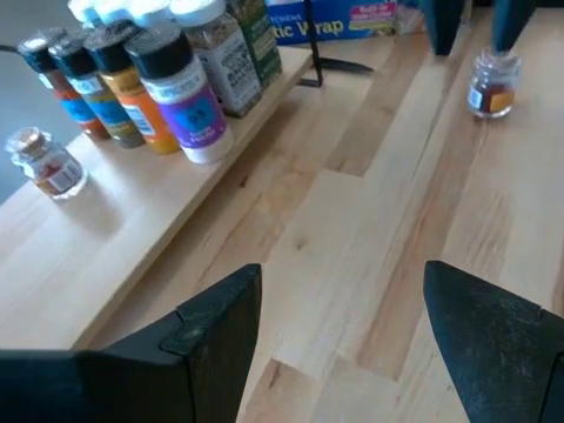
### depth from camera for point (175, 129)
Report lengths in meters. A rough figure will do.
It's roughly 0.32 m from the lens.

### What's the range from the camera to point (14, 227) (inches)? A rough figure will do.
Close to 14 in.

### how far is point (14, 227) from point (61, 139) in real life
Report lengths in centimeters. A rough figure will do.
approx 200 cm

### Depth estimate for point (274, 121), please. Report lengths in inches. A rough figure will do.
The camera is 17 in from point (274, 121).

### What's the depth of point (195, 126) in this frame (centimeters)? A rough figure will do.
Roughly 32 cm from the viewpoint.

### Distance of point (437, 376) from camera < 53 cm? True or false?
True.

